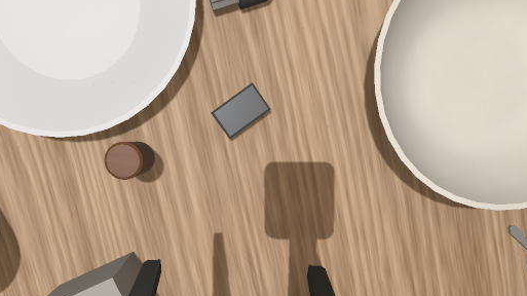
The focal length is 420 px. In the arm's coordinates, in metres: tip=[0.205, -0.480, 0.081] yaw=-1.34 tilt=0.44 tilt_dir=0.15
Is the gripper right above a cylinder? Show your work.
Cylinder: at (128, 159)
Spot straight below the gripper: (228, 205)
Error right in the picture ≈ -0.051 m
Error up in the picture ≈ 0.027 m
Picture right, in the arm's axes = (cos(yaw), sin(yaw)) = (cos(-1.34), sin(-1.34)) = (0.229, -0.973)
Picture up, in the arm's axes = (-sin(yaw), cos(yaw)) = (0.973, 0.229)
Move = error right × picture right + error up × picture up = -0.051 × (0.229, -0.973) + 0.027 × (0.973, 0.229) = (0.015, 0.056) m
Target = tip + move = (0.205, -0.480) + (0.015, 0.056) = (0.220, -0.424) m
Distance to move = √(0.015² + 0.056²) = 0.058 m
Lined up (within 0.02 m)? 0.058 ≥ 0.02, so no
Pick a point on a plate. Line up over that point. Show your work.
Plate: at (54, 30)
Spot straight below the gripper: (228, 205)
Error right in the picture ≈ -0.100 m
Error up in the picture ≈ 0.095 m
Picture right, in the arm's axes = (cos(yaw), sin(yaw)) = (cos(-1.34), sin(-1.34)) = (0.229, -0.973)
Picture up, in the arm's axes = (-sin(yaw), cos(yaw)) = (0.973, 0.229)
Move = error right × picture right + error up × picture up = -0.100 × (0.229, -0.973) + 0.095 × (0.973, 0.229) = (0.070, 0.119) m
Target = tip + move = (0.205, -0.480) + (0.070, 0.119) = (0.275, -0.361) m
Distance to move = √(0.070² + 0.119²) = 0.138 m
Already lined up (within 0.02 m)? 0.138 ≥ 0.02, so no
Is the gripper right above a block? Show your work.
Block: at (240, 111)
Spot straight below the gripper: (228, 205)
Error right in the picture ≈ 0.005 m
Error up in the picture ≈ 0.055 m
Picture right, in the arm's axes = (cos(yaw), sin(yaw)) = (cos(-1.34), sin(-1.34)) = (0.229, -0.973)
Picture up, in the arm's axes = (-sin(yaw), cos(yaw)) = (0.973, 0.229)
Move = error right × picture right + error up × picture up = 0.005 × (0.229, -0.973) + 0.055 × (0.973, 0.229) = (0.055, 0.008) m
Target = tip + move = (0.205, -0.480) + (0.055, 0.008) = (0.260, -0.472) m
Distance to move = √(0.055² + 0.008²) = 0.056 m
Lined up (within 0.02 m)? 0.056 ≥ 0.02, so no
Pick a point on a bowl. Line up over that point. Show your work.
Bowl: at (482, 74)
Spot straight below the gripper: (228, 205)
Error right in the picture ≈ 0.145 m
Error up in the picture ≈ 0.083 m
Picture right, in the arm's axes = (cos(yaw), sin(yaw)) = (cos(-1.34), sin(-1.34)) = (0.229, -0.973)
Picture up, in the arm's axes = (-sin(yaw), cos(yaw)) = (0.973, 0.229)
Move = error right × picture right + error up × picture up = 0.145 × (0.229, -0.973) + 0.083 × (0.973, 0.229) = (0.114, -0.122) m
Target = tip + move = (0.205, -0.480) + (0.114, -0.122) = (0.319, -0.602) m
Distance to move = √(0.114² + (-0.122)²) = 0.167 m
Already lined up (within 0.02 m)? 0.167 ≥ 0.02, so no
